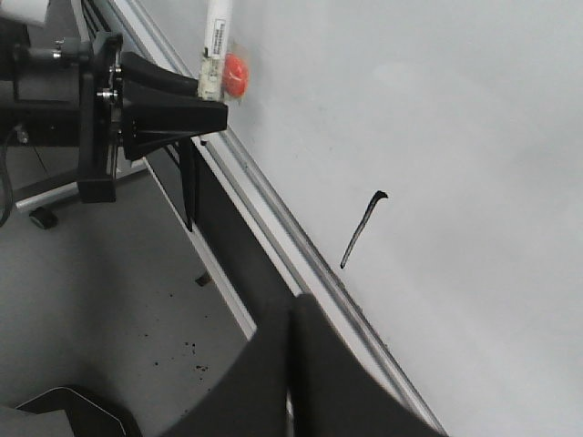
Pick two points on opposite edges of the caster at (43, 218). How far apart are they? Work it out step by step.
Real size: about 6.6 cm
Opposite edges: (35, 210), (52, 227)
Size in pixels = sqrt((52 - 35)^2 + (227 - 210)^2) = 24 px
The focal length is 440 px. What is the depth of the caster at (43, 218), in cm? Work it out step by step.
Depth = focal length * real size / size in pixels = 440 * 6.6 / 24 = 121.0 cm
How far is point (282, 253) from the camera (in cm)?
43.9
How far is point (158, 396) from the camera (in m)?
1.090
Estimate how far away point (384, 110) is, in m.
0.238
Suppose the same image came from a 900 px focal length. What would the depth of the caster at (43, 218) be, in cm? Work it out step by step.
Depth = focal length * real size / size in pixels = 900 * 6.6 / 24 = 247.5 cm
